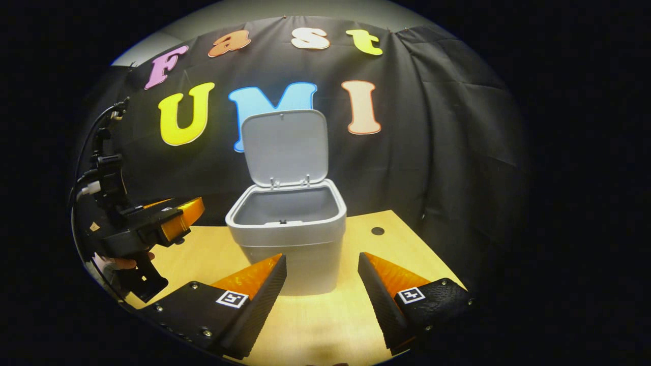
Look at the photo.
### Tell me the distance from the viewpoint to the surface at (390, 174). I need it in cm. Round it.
approximately 76cm

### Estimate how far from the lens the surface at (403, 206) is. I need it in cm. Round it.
approximately 84cm

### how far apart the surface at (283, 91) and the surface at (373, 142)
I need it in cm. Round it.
approximately 47cm

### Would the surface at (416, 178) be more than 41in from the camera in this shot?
no

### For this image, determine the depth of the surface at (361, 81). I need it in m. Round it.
approximately 0.58m

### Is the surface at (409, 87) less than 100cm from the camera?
yes

